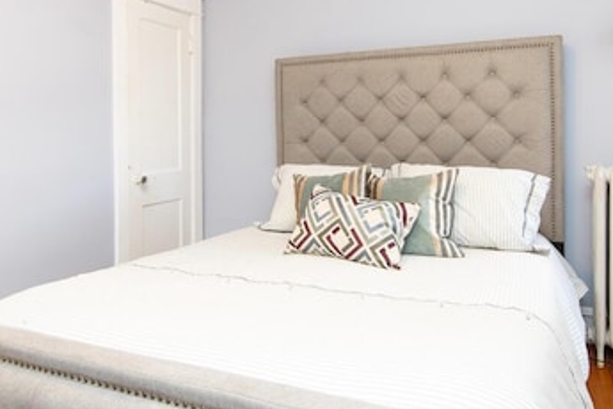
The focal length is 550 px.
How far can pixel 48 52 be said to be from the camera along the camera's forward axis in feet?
8.49

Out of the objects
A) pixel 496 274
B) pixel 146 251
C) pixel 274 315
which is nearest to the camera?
pixel 274 315

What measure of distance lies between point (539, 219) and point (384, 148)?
0.91 metres

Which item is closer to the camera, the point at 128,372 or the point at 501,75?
the point at 128,372

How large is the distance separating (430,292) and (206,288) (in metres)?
0.68

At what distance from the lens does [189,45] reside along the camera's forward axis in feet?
11.5

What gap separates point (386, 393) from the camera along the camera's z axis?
3.48 feet

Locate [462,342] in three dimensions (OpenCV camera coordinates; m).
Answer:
(0.35, 0.30, 1.28)

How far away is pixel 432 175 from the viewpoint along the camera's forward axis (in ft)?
7.81

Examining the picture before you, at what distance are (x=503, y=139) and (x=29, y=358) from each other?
2.35m

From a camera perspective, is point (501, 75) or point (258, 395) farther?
point (501, 75)

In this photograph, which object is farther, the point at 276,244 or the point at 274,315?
the point at 276,244

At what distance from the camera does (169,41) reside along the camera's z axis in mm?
3342

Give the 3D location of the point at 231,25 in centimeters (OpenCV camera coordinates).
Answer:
(-49, -118, 355)

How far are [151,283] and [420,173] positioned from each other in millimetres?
1368

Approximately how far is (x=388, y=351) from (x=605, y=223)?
72.5 inches

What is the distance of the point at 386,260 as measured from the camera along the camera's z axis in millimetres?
2012

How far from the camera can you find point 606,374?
261 cm

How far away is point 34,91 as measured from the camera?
2.53 meters

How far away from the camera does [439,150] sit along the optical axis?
2.95m

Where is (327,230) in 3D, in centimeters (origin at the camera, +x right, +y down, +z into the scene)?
(8, 9, 216)

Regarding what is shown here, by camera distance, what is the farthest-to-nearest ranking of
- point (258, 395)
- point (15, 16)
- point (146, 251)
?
point (146, 251) → point (15, 16) → point (258, 395)

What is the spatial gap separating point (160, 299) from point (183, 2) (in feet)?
7.90
